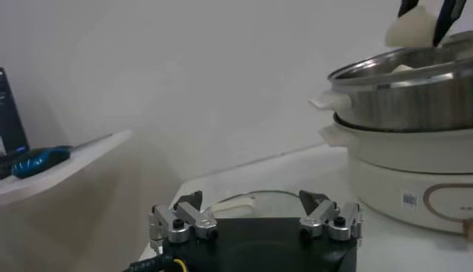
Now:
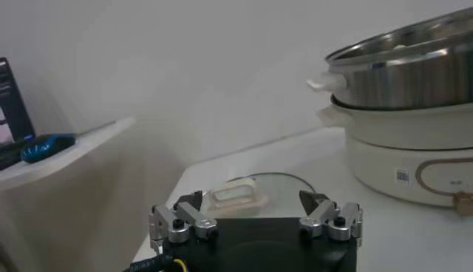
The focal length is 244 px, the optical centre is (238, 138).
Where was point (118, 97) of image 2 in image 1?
[116, 109]
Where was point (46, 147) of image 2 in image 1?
[39, 161]
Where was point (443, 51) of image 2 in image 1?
[448, 75]
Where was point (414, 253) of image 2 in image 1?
out of view
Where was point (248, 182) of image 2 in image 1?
[248, 202]
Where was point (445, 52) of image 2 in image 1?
[450, 76]
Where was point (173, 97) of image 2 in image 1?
[172, 111]
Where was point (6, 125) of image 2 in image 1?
[0, 136]
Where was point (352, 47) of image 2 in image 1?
[355, 65]
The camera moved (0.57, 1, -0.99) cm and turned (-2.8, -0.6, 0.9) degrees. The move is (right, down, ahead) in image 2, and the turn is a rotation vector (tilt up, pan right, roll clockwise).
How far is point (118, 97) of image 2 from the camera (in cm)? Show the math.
Match in image 1: (116, 109)
Lens distortion: small
With the camera's turn undone = (116, 109) rotated by (2.8, 0.6, -0.9) degrees = (118, 99)
Disparity in y = 99 - 97 = 2 px, too small to triangulate
Depth ≈ 72.4 cm
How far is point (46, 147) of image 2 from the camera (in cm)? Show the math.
Match in image 1: (39, 161)
Lens distortion: small
With the camera's turn undone = (39, 161) rotated by (2.8, 0.6, -0.9) degrees = (44, 152)
Disparity in y = 152 - 147 = 5 px, too small to triangulate
Depth ≈ 42.8 cm
